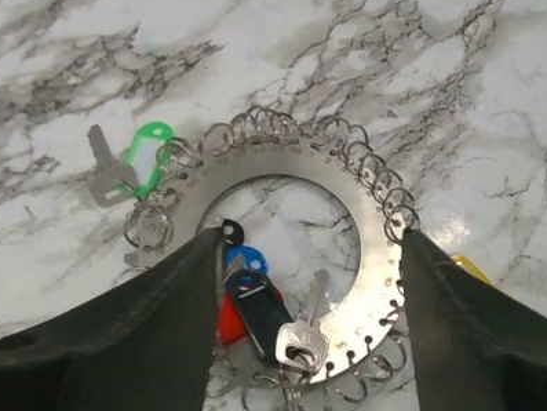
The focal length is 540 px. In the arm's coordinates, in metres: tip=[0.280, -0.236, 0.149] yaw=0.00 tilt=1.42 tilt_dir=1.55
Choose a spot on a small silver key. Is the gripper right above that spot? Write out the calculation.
Small silver key: pixel (302, 346)
Going straight down, the gripper lands at: (295, 348)
Offset right in the image ≈ 0.003 m
Offset up in the image ≈ 0.001 m
Image right, in the arm's axes = (cos(yaw), sin(yaw)) = (cos(0.00), sin(0.00)) = (1.000, 0.000)
Image up, in the arm's axes = (-sin(yaw), cos(yaw)) = (0.000, 1.000)
Move = offset right × image right + offset up × image up = 0.003 × (1.000, 0.000) + 0.001 × (0.000, 1.000) = (0.003, 0.001) m
Target = tip + move = (0.280, -0.236) + (0.003, 0.001) = (0.283, -0.235) m
Length of the move = √(0.003² + 0.001²) = 0.003 m
Lined up (within 0.02 m)? 0.003 < 0.02, so yes
